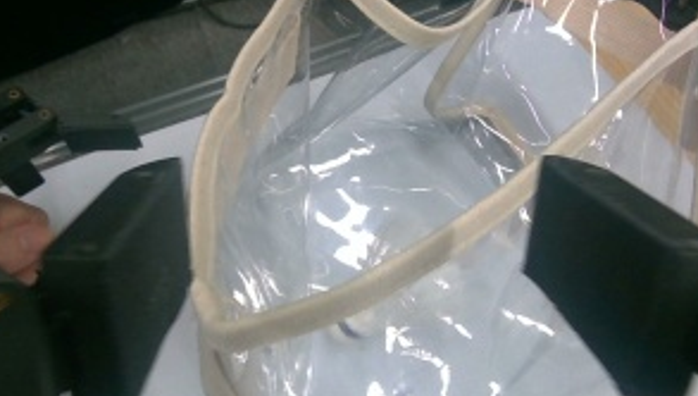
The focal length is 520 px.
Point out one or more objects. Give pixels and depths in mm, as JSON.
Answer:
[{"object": "bag", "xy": [415, 156], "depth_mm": 387}]

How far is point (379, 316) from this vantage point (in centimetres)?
33.2

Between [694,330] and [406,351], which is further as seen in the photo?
[406,351]

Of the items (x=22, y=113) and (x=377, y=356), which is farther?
(x=377, y=356)

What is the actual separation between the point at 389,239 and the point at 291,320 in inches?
9.61

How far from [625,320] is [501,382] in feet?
0.834

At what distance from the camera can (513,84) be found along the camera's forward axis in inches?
15.64

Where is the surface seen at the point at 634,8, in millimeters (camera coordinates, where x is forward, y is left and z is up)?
(298, -160, 106)

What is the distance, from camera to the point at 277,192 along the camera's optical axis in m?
0.370

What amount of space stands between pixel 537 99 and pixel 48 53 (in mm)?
1131

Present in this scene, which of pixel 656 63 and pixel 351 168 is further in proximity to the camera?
pixel 351 168

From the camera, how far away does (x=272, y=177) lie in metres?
0.370

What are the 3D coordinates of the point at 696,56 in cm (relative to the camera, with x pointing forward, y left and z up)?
(22.4, -14.6, 6.0)

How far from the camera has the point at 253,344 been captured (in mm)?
117

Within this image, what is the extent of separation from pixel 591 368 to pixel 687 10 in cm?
20.6

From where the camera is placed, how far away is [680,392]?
0.257 feet

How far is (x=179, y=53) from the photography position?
1216 millimetres

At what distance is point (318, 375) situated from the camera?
0.313m
